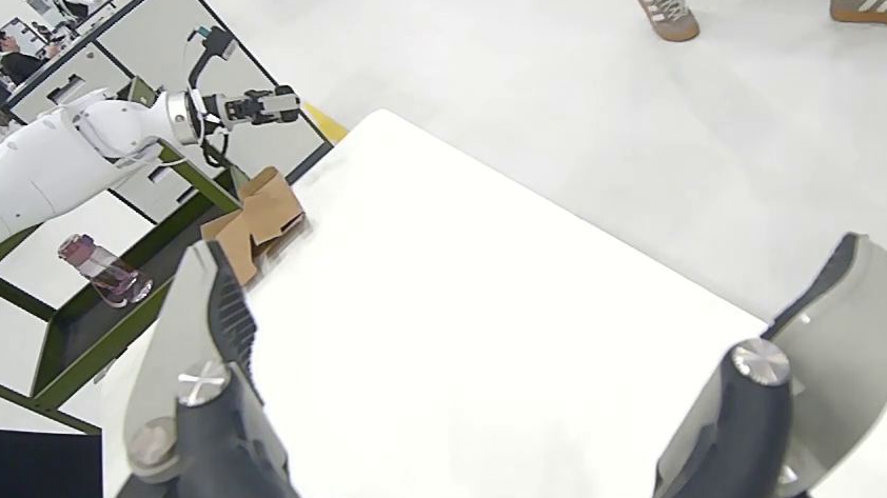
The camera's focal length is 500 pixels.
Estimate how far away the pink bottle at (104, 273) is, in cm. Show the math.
Actual size: about 19.0 cm
Edges: (62, 245), (141, 299)
Apparent size = sqrt((141 - 62)^2 + (299 - 245)^2) = 96 px
Distance = focal length * actual size / apparent size = 500 * 19.0 / 96 = 99.0 cm
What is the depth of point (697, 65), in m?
1.527
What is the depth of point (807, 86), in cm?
126.8
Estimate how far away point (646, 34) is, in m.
1.746
